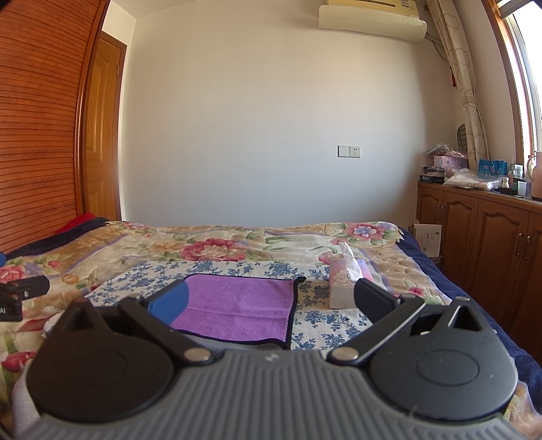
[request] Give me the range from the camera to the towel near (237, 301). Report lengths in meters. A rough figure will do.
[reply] 0.5 m.
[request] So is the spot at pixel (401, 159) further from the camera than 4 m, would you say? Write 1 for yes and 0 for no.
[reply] 0
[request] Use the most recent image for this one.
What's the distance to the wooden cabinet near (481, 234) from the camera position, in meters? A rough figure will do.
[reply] 0.9 m.
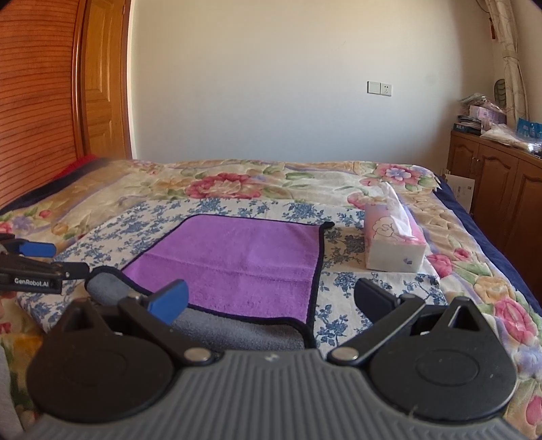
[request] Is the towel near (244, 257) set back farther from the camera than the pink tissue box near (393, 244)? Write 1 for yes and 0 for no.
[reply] 1
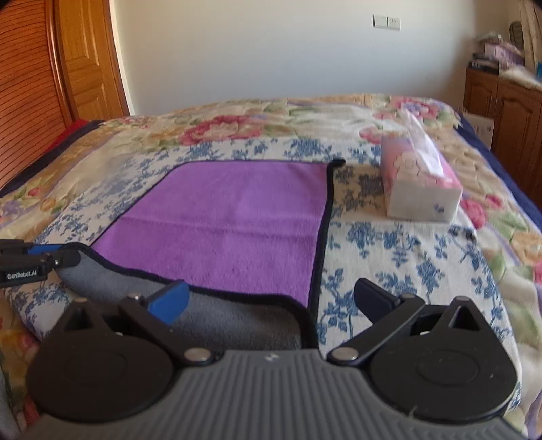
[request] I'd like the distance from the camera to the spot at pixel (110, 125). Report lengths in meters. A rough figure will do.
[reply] 0.8 m.
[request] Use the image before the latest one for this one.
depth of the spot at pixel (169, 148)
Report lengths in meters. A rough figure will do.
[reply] 1.8 m.
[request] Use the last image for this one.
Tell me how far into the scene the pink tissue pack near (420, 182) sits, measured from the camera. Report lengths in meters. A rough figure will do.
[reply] 0.2 m.
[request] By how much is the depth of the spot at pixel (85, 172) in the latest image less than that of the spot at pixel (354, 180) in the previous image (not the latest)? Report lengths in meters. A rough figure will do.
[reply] 0.3 m.
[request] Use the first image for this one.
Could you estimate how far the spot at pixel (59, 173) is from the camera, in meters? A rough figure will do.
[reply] 0.8 m.
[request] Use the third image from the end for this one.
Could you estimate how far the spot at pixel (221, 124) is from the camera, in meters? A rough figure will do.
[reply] 1.8 m.
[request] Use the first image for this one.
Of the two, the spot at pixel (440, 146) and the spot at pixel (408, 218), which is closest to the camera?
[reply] The spot at pixel (440, 146).
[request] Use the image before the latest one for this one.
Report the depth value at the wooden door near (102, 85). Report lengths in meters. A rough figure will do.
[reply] 1.3 m.
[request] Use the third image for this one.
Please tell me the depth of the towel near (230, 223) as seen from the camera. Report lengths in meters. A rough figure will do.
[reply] 0.3 m.
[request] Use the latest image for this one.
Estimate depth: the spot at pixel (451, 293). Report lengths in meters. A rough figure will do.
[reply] 0.2 m.
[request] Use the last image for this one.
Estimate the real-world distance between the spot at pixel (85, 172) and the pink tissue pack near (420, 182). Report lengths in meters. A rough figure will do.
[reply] 0.8 m.
